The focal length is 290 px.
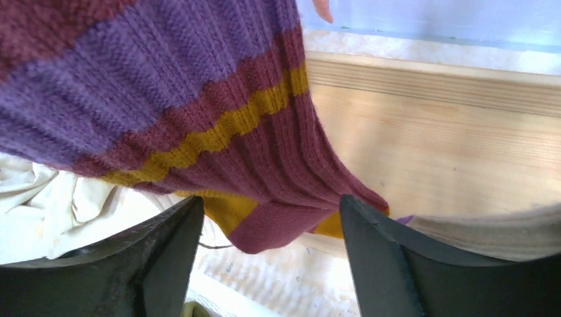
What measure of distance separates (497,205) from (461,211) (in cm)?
3.6

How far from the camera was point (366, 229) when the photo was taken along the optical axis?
0.351 feet

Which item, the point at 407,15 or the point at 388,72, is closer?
the point at 388,72

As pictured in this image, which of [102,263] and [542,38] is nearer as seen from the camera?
[102,263]

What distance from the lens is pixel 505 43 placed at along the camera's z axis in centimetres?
39.6

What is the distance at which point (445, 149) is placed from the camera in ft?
1.081

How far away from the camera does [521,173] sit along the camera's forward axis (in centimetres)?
30.1

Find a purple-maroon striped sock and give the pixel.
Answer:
(198, 99)

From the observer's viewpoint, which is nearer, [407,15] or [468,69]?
[468,69]

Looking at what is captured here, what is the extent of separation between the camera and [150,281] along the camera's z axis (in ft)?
0.282

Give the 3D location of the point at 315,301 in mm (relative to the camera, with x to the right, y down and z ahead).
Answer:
(36, 143, 289)

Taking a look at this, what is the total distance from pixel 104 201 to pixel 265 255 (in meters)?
0.233

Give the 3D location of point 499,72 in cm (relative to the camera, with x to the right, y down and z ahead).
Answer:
(23.8, -9.6, 30.8)

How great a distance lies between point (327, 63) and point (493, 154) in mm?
223

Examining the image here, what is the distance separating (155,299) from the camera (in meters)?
0.090

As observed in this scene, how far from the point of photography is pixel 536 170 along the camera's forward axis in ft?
0.981

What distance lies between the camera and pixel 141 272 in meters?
0.080

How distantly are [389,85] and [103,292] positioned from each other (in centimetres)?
37.9
